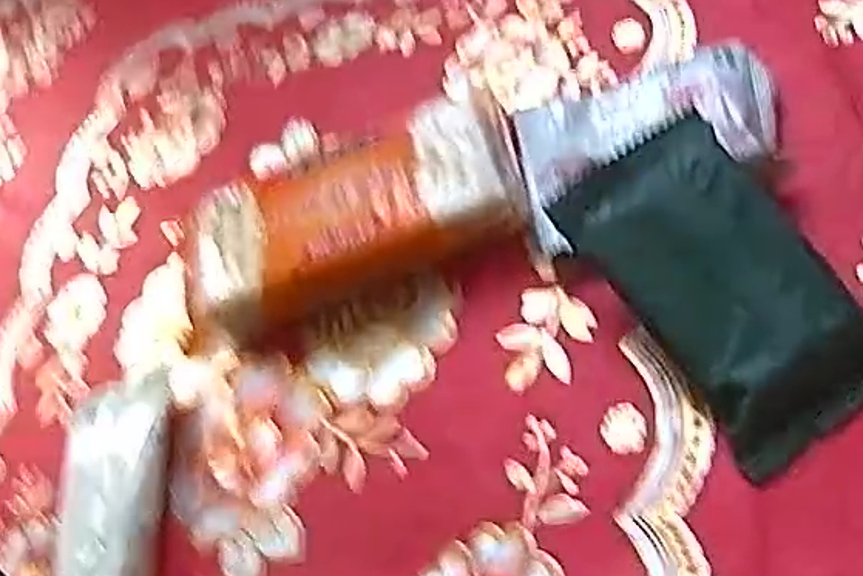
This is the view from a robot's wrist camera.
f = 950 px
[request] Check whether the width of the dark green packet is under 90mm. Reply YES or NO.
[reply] YES.
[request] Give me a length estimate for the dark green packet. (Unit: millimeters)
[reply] 95
